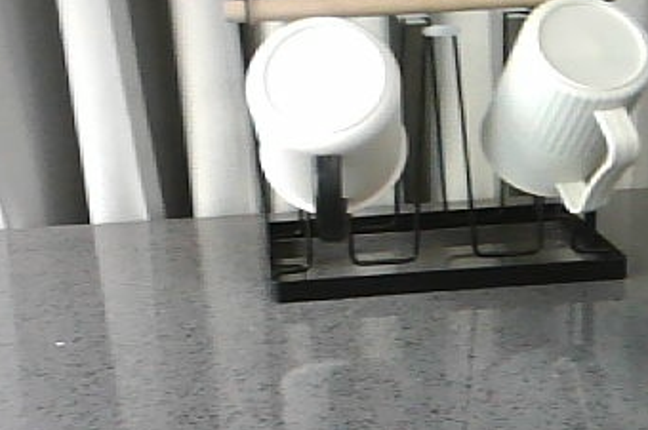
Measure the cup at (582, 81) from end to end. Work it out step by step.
Physical size ~ 11.9 cm
Endpoints: (537, 195), (612, 6)
Apparent size = sqrt((612 - 537)**2 + (195 - 6)**2) = 203 px
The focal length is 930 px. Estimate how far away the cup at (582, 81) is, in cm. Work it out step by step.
Distance from the camera = focal length * physical size / apparent size = 930 * 11.9 / 203 = 54.5 cm
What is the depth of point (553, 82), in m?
0.51
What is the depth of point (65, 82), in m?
0.76
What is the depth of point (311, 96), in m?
0.52
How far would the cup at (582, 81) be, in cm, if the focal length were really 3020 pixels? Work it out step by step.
Distance from the camera = focal length * physical size / apparent size = 3020 * 11.9 / 203 = 177.0 cm
